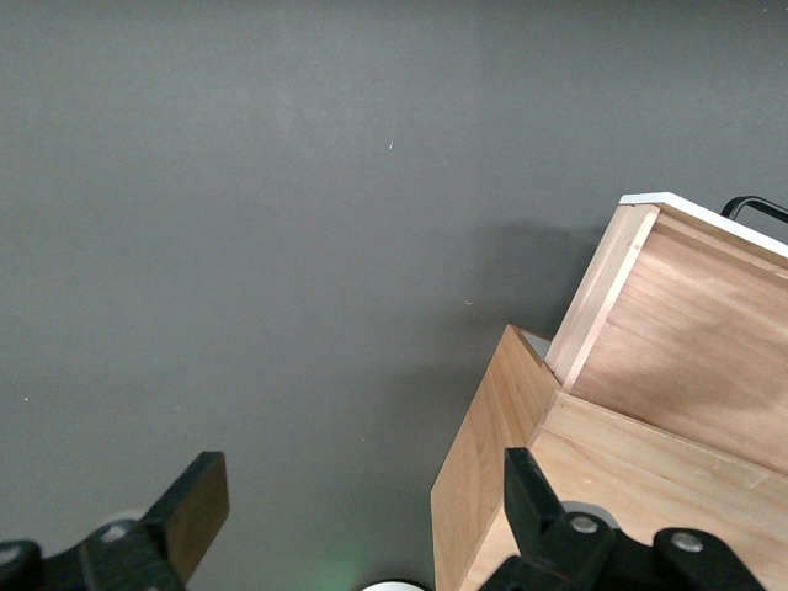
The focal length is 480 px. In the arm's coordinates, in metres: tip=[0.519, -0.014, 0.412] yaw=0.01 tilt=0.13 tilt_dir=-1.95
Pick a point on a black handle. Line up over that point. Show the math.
Black handle: pixel (765, 206)
Going straight down, the gripper lands at: (406, 280)
Gap right in the picture: about 0.324 m
Gap up in the picture: about 0.085 m
Picture right, in the arm's axes = (cos(yaw), sin(yaw)) = (cos(0.01), sin(0.01)) = (1.000, 0.010)
Picture up, in the arm's axes = (-sin(yaw), cos(yaw)) = (-0.010, 1.000)
Move = gap right * picture right + gap up * picture up = 0.324 * (1.000, 0.010) + 0.085 * (-0.010, 1.000) = (0.323, 0.088) m
Goal = tip + move = (0.519, -0.014) + (0.323, 0.088) = (0.842, 0.074) m
Distance to move = sqrt(0.323^2 + 0.088^2) = 0.335 m
Lined up to begin with (within 0.02 m)? 0.335 >= 0.02, so no
